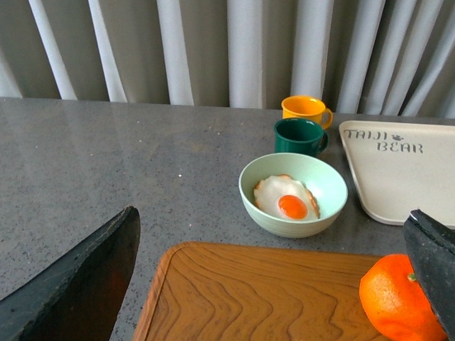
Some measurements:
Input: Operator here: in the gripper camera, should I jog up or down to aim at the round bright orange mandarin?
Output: down
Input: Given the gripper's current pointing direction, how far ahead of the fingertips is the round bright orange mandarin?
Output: 3.5 inches
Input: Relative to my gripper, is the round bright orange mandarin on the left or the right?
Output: right
